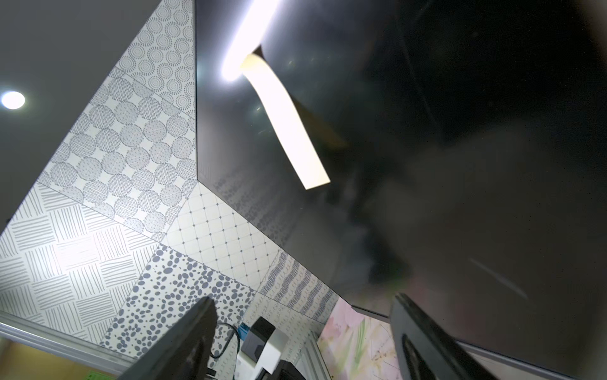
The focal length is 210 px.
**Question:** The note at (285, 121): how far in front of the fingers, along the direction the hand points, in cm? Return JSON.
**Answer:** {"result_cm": 6.0}

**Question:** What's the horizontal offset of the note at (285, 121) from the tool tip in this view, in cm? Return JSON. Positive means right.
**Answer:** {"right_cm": -1.0}

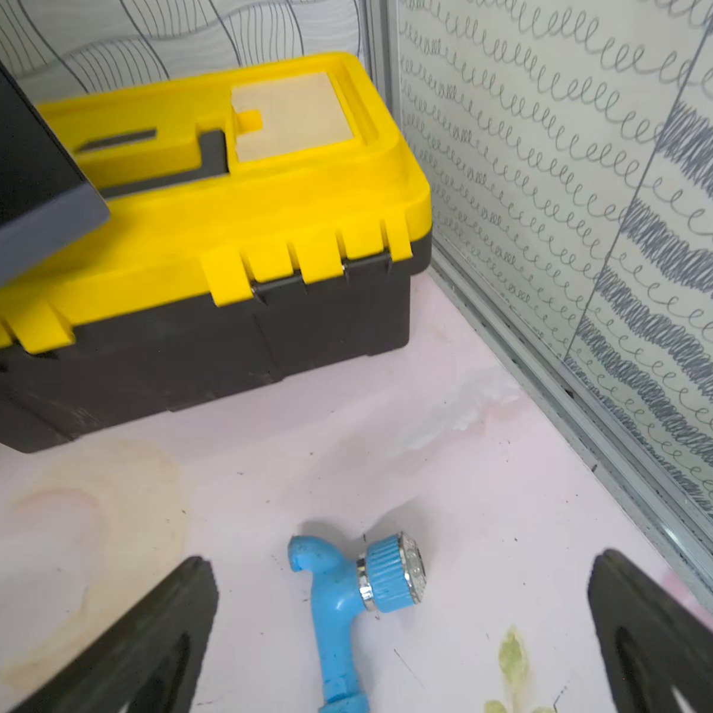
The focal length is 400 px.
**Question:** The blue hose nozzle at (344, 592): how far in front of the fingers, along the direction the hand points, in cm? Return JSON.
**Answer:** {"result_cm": 8.8}

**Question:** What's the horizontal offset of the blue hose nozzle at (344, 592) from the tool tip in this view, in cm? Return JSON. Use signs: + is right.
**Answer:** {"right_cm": -3.2}

